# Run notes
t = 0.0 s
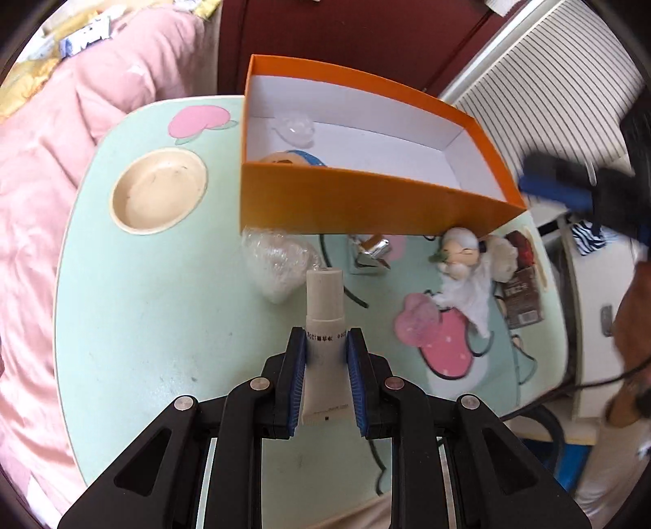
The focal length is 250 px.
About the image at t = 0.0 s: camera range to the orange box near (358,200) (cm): 13.0
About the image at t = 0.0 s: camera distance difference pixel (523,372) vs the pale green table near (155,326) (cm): 7.1
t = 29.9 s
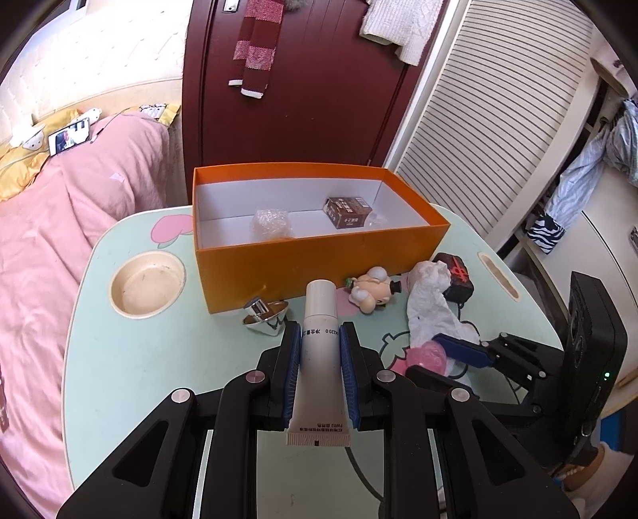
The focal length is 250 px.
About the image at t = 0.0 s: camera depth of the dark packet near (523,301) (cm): 18.3
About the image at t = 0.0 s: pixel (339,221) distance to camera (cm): 15.4
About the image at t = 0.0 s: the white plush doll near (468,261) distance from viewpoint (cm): 17.2
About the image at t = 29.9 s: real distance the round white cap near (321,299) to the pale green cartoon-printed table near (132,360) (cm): 14.7
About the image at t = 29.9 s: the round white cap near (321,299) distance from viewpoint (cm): 12.2
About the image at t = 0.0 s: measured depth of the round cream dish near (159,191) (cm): 15.4
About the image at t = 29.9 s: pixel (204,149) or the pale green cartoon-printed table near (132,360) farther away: pixel (204,149)
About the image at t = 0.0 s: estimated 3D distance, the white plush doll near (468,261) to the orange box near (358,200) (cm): 10.7
